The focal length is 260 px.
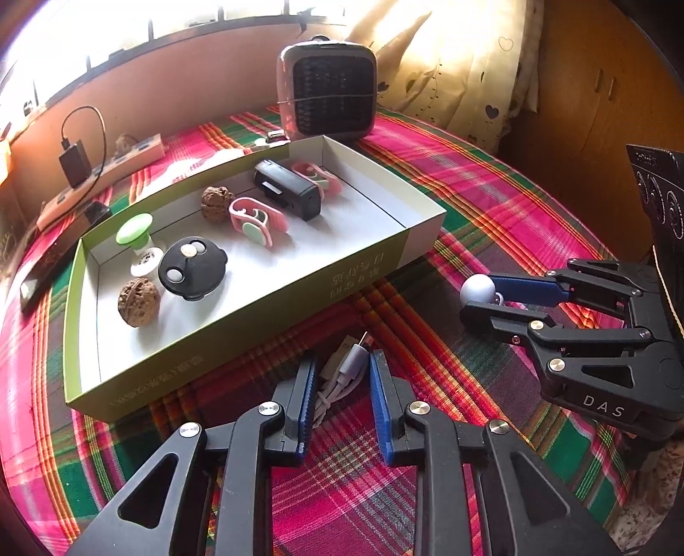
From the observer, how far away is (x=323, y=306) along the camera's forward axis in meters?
0.140

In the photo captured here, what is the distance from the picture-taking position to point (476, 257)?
0.181 m

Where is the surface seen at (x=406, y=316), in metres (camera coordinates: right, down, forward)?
(0.037, 0.015, 0.147)

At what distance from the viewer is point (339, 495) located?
0.090 meters

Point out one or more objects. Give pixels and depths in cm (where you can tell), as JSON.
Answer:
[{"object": "green-and-white tray", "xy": [376, 265], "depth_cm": 14.3}, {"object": "coiled white USB cable", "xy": [345, 367]}, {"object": "phone", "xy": [42, 273]}]

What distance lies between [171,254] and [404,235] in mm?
136

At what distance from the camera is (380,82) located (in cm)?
44.3

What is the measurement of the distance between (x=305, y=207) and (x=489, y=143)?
0.861m

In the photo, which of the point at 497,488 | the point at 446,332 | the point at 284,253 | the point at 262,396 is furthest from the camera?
the point at 284,253

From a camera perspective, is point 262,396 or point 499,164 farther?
point 499,164

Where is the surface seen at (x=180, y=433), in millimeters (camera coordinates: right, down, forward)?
(-49, 44, 61)

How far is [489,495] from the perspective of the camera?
0.044 metres

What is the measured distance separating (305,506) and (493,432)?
8.3 cm

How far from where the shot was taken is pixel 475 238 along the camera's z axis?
0.195 m

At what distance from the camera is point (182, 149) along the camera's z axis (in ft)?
0.989

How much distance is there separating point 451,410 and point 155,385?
0.144 m

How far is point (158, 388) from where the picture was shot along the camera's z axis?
0.098m

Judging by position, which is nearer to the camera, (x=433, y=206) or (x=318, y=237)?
(x=433, y=206)
